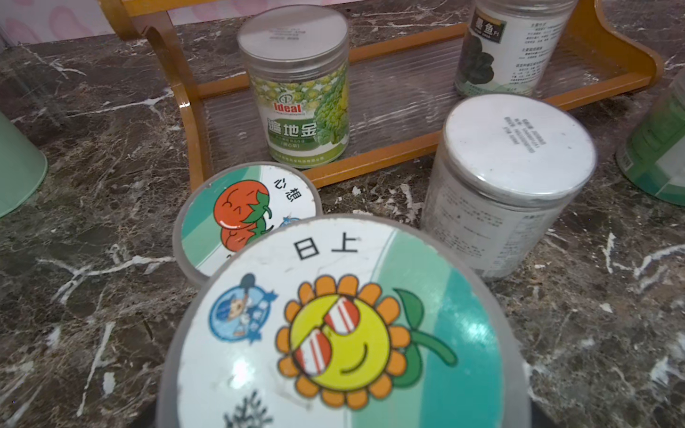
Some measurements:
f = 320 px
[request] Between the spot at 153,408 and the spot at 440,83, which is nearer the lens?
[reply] the spot at 153,408
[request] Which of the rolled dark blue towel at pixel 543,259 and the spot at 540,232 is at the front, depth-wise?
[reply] not visible
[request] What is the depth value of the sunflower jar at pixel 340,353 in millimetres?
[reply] approximately 73 mm
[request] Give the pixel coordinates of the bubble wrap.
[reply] not in the image
